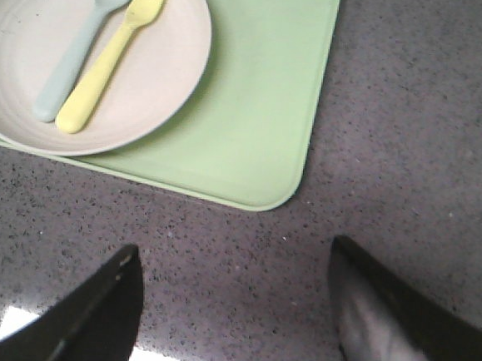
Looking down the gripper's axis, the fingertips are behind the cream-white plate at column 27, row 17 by 27.4 cm.
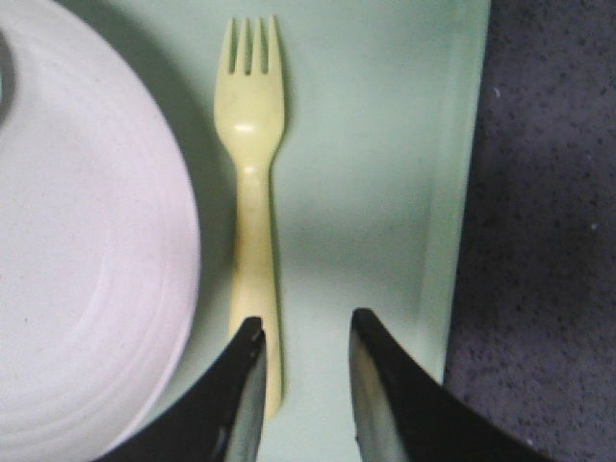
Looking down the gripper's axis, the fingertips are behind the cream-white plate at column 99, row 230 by 7.2 cm.
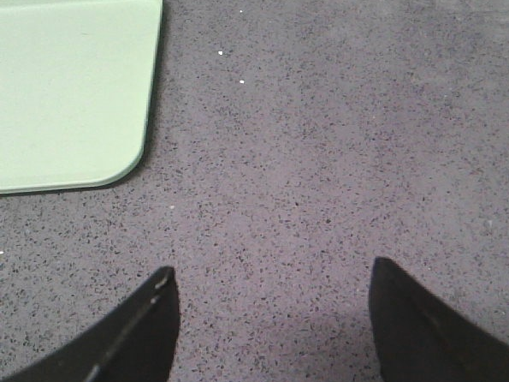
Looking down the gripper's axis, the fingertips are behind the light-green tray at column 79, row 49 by 35.1 cm.
